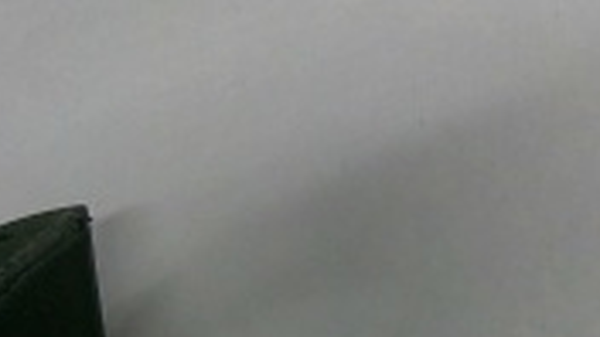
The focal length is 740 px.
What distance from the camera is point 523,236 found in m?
0.103

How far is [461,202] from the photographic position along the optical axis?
0.349 ft

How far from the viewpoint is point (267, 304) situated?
103mm

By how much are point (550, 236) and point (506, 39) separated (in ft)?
0.114

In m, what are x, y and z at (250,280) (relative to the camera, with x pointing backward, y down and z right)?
(-0.105, 0.016, -0.006)

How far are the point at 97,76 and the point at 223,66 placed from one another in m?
0.020

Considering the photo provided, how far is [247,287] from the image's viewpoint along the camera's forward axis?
0.104 m

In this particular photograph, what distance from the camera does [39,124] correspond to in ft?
0.393

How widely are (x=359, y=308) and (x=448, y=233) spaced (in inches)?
0.66

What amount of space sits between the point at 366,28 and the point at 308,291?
45 mm

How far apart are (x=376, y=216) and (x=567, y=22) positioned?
0.153 feet

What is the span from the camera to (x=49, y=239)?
0.261 ft

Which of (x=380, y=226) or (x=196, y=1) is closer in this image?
(x=380, y=226)

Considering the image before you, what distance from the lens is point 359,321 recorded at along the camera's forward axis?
0.329 ft

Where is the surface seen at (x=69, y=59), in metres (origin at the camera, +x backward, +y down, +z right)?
(-0.125, -0.018, -0.036)

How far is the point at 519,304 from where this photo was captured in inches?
3.88

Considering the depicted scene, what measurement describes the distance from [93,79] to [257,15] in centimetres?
2.8

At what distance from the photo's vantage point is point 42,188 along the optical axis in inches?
4.54

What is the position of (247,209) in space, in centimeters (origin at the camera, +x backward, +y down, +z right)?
(-11.0, 0.6, -0.7)
